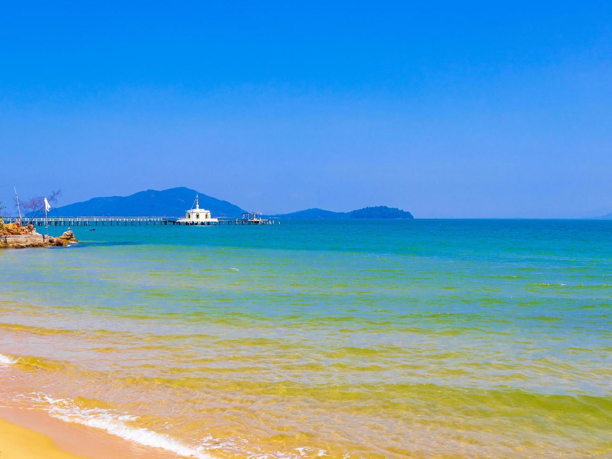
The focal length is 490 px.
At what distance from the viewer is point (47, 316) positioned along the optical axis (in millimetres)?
12687

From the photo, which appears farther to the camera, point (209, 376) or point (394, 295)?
point (394, 295)

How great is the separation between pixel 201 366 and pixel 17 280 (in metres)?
16.3

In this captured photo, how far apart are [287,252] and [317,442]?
1432 inches

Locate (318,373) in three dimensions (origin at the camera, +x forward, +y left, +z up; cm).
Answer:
(798, -20, -237)

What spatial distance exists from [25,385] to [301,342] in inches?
199

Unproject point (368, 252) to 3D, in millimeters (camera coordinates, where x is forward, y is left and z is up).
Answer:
(41878, -5374, -1961)

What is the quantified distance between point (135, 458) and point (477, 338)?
7932 millimetres

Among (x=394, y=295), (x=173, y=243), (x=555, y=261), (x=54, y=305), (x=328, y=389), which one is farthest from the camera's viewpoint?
(x=173, y=243)

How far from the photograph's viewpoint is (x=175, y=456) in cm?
508

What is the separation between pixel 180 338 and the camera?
33.9 feet

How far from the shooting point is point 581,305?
1525cm

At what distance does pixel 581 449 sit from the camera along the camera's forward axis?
559cm

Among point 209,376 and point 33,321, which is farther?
point 33,321

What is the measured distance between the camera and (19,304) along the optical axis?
14.5 meters

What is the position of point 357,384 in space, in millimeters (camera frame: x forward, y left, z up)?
(7480, -788, -2385)

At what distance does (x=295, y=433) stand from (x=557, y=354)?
20.4 feet

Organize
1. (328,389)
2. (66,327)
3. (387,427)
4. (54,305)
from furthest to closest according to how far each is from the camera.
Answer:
(54,305)
(66,327)
(328,389)
(387,427)

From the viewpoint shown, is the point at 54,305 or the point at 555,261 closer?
the point at 54,305

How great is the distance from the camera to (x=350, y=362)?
28.5 feet

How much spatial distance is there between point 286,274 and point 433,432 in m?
18.2

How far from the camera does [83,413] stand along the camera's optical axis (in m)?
6.15

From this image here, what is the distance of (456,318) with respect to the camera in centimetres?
1301
